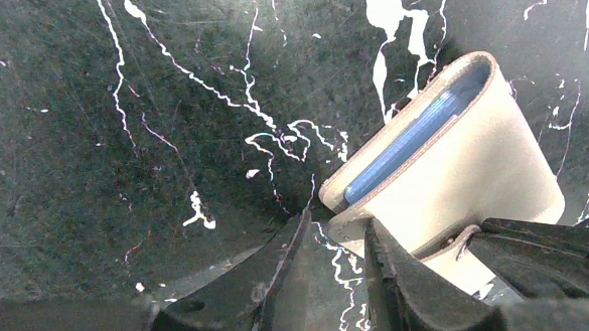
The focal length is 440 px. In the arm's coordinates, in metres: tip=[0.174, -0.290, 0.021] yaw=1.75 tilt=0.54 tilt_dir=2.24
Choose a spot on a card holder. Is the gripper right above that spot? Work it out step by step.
Card holder: at (475, 175)
Spot straight below the gripper: (334, 221)
Error right in the picture ≈ 0.049 m
Error up in the picture ≈ 0.011 m
Picture right, in the arm's axes = (cos(yaw), sin(yaw)) = (cos(1.75), sin(1.75)) = (-0.178, 0.984)
Picture up, in the arm's axes = (-sin(yaw), cos(yaw)) = (-0.984, -0.178)
Move = error right × picture right + error up × picture up = 0.049 × (-0.178, 0.984) + 0.011 × (-0.984, -0.178) = (-0.020, 0.046) m
New position = tip + move = (0.174, -0.290) + (-0.020, 0.046) = (0.154, -0.244) m
Length of the move = √((-0.020)² + 0.046²) = 0.050 m
Lined up (within 0.02 m)? 0.050 ≥ 0.02, so no
